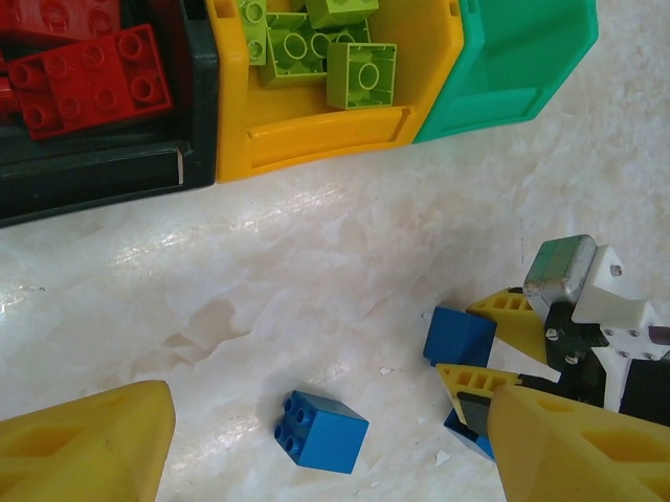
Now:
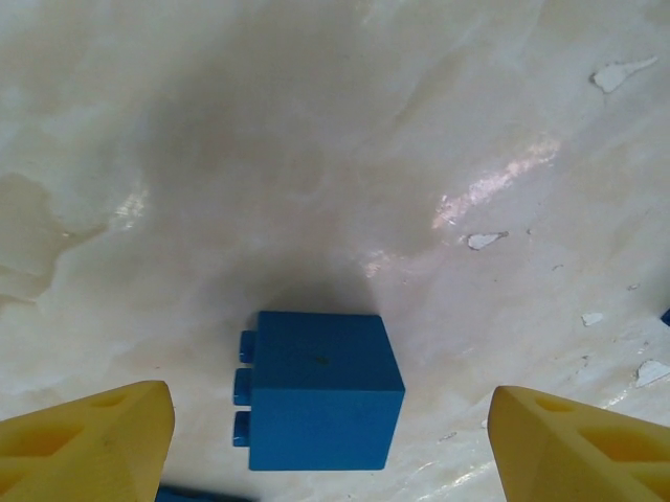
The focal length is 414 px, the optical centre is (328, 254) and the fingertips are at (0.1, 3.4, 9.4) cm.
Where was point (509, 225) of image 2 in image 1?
[394, 366]
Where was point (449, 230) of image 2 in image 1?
[375, 364]
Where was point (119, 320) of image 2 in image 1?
[229, 383]
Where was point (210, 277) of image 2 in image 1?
[280, 367]
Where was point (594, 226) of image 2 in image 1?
[420, 372]
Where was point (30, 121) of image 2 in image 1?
[245, 282]
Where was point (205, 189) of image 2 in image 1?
[295, 325]
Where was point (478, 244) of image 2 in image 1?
[383, 372]
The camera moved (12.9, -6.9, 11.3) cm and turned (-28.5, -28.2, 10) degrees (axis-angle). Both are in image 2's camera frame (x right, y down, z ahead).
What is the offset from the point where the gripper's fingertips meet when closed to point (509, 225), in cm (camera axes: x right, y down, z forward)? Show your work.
In image 1: (394, 366)
Lens distortion: small
Without the rotation = (394, 366) rotated by (28.5, 28.2, -10) degrees = (651, 115)
Disparity in x = 651 - 509 = 142 px
Pixels from centre = 651 - 328 = 323 px
Depth = (focal length * move right - pixels from centre * move ahead) / disparity = (414 * 12.9 - 323 * 11.3) / 142 = (5340.6 - 3649.9) / 142 = 1690.7 / 142 = 11.9 cm
Right of the camera = (x - centre x) * depth / focal length = (509 - 328) * 11.9 / 414 = 5.2 cm
Down from the camera = (y - centre y) * depth / focal length = (225 - 254) * 11.9 / 414 = -0.8 cm
Offset = (right, down, depth) - fingertips = (5.2, -0.8, 11.9) - (0.1, 3.4, 9.4) = (5.1, -4.2, 2.5) cm
Between the fingers? no
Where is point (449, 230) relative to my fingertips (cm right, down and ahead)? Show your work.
In image 1: (375, 364)
Lens distortion: small
Without the rotation = (375, 364) rotated by (28.5, 28.2, -10) degrees = (622, 117)
Disparity in x = 622 - 449 = 173 px
Pixels from centre = 622 - 328 = 294 px
Depth = (focal length * move right - pixels from centre * move ahead) / disparity = (414 * 12.9 - 294 * 11.3) / 173 = (5340.6 - 3322.2) / 173 = 2018.4 / 173 = 11.7 cm
Right of the camera = (x - centre x) * depth / focal length = (449 - 328) * 11.7 / 414 = 3.4 cm
Down from the camera = (y - centre y) * depth / focal length = (230 - 254) * 11.7 / 414 = -0.7 cm
Offset = (right, down, depth) - fingertips = (3.4, -0.7, 11.7) - (0.1, 3.4, 9.4) = (3.3, -4.1, 2.3) cm
Between the fingers? no
